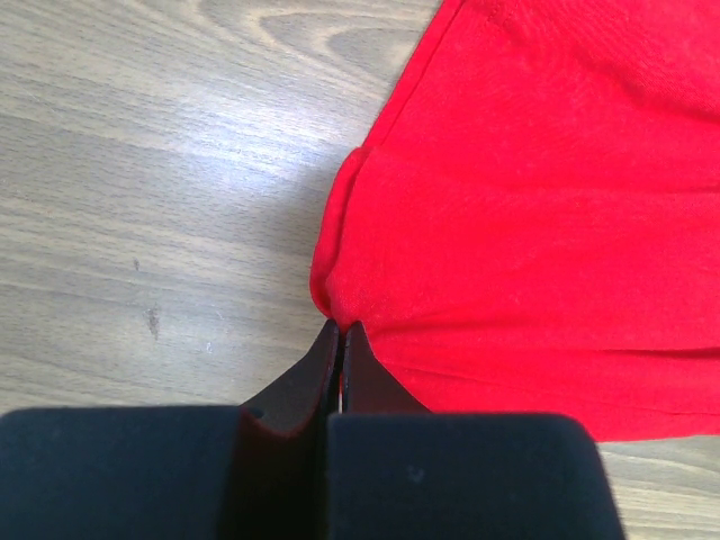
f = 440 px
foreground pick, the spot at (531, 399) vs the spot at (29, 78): The spot at (29, 78).
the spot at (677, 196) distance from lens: 7.9 in.
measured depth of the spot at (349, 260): 7.4 in.
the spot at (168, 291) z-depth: 7.4 in.
